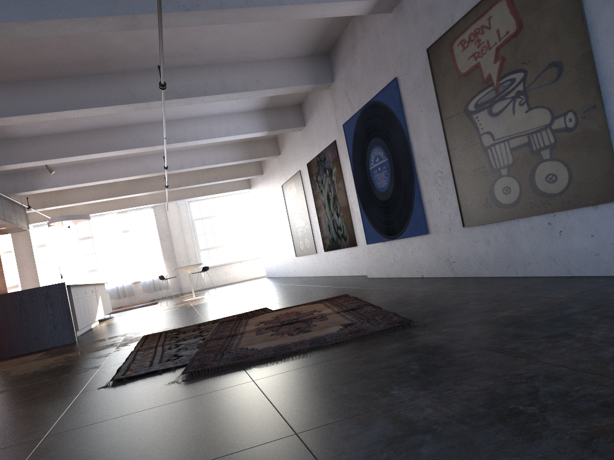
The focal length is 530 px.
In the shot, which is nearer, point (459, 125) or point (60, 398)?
point (60, 398)

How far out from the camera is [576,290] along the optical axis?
3872mm

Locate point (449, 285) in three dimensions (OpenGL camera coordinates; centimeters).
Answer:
(131, -48, -580)

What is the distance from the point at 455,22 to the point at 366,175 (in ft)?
11.0

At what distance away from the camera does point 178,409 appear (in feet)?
9.00

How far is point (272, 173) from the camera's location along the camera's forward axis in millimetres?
16242

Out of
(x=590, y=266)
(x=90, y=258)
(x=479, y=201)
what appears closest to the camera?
(x=590, y=266)

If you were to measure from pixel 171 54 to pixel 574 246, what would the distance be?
627 cm

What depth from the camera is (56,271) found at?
18.7m

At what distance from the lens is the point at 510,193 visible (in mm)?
5206

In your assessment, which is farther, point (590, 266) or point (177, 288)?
point (177, 288)

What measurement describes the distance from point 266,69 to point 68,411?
22.6 ft

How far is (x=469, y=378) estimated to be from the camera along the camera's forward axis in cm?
228

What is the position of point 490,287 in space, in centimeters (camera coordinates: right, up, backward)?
(150, -43, -495)

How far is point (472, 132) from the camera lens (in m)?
5.62

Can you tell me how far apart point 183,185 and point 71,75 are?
8.95 metres

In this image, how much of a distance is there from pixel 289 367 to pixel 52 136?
9.45 meters

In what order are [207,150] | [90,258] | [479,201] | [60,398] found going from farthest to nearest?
[90,258]
[207,150]
[479,201]
[60,398]

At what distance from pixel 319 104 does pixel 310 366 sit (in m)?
8.51

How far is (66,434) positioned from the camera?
8.88ft

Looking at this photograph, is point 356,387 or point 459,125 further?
point 459,125

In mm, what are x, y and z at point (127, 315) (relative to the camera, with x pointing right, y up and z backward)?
(-4963, -1828, -13038)

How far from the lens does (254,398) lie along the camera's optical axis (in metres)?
2.68
